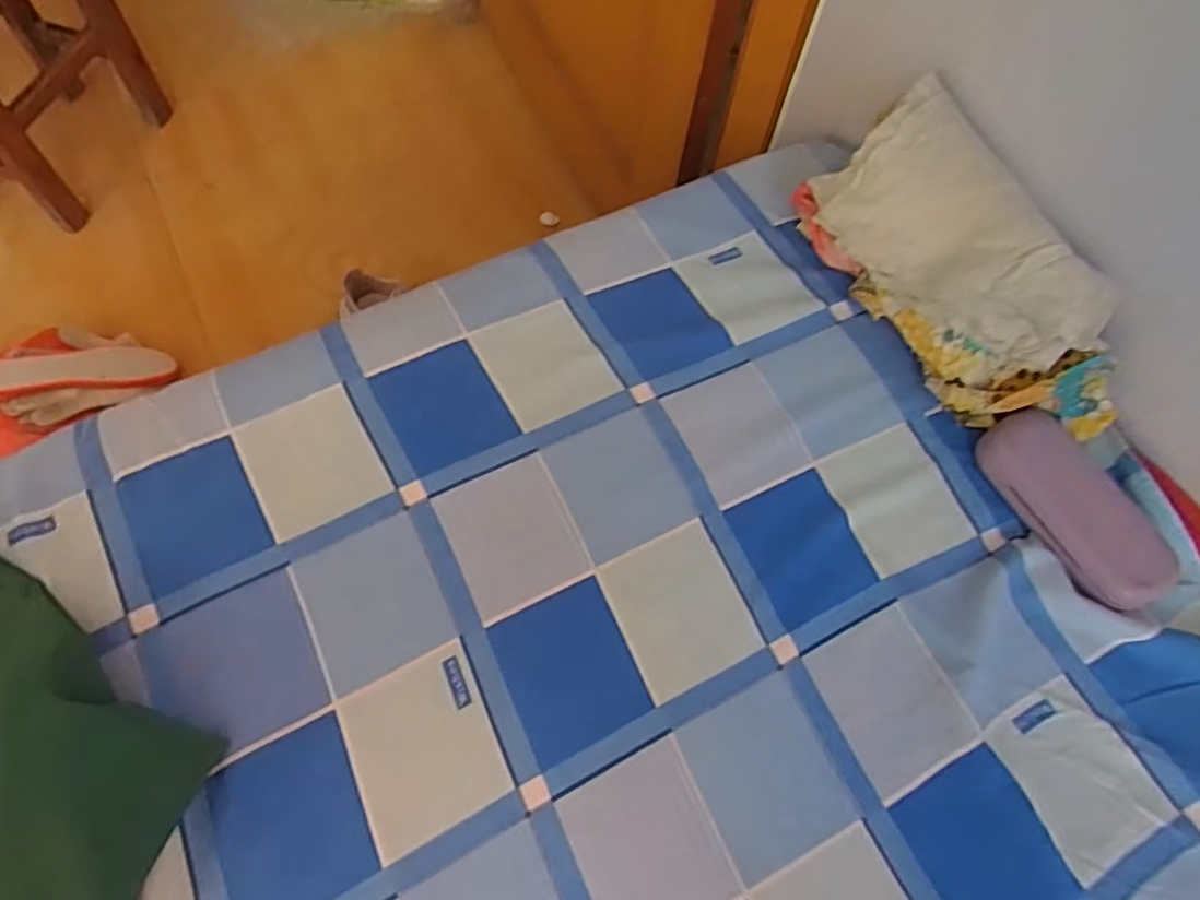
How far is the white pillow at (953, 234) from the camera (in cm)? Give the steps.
Edges: (860, 145), (1100, 434)
True size ≈ 30.0 cm
Apparent size = √((1100 − 860)² + (434 − 145)²) = 376 px
Focal length ≈ 730 px
Depth = focal length × true size / apparent size = 730 × 30.0 / 376 = 58.2 cm
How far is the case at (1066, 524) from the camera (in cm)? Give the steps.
Edges: (1001, 419), (1156, 602)
True size ≈ 18.1 cm
Apparent size = √((1156 − 1001)² + (602 − 419)²) = 240 px
Depth = focal length × true size / apparent size = 730 × 18.1 / 240 = 55.1 cm
